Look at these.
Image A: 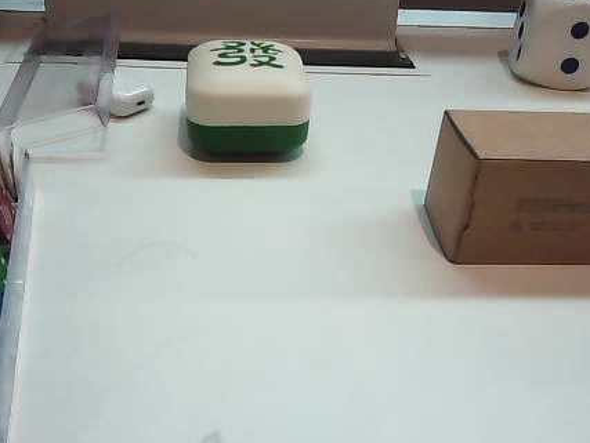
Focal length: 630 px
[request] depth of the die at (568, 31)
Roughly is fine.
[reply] 57 cm
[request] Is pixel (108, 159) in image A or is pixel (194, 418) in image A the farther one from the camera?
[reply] Pixel (108, 159) in image A
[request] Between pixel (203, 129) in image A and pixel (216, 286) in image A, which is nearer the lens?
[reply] Pixel (216, 286) in image A
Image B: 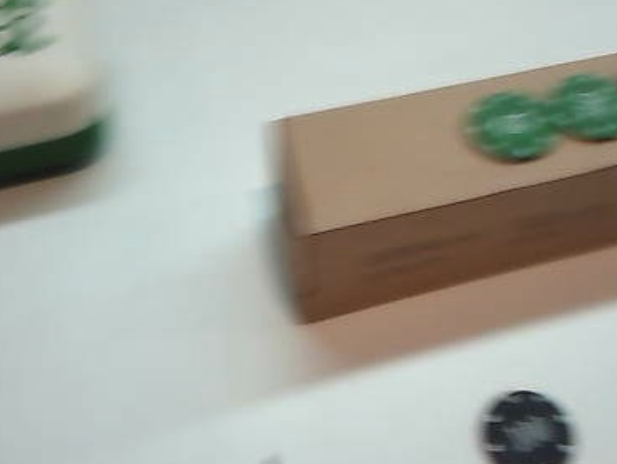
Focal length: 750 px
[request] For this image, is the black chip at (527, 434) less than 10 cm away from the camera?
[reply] No
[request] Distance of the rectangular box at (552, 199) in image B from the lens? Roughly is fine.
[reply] 32 cm
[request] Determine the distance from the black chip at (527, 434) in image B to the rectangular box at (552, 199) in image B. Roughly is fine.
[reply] 10 cm
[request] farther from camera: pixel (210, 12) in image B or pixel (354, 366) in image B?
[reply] Pixel (210, 12) in image B
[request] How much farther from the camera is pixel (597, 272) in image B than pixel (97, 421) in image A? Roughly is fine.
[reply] 10 cm
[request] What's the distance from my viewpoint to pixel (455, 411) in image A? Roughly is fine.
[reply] 27 cm
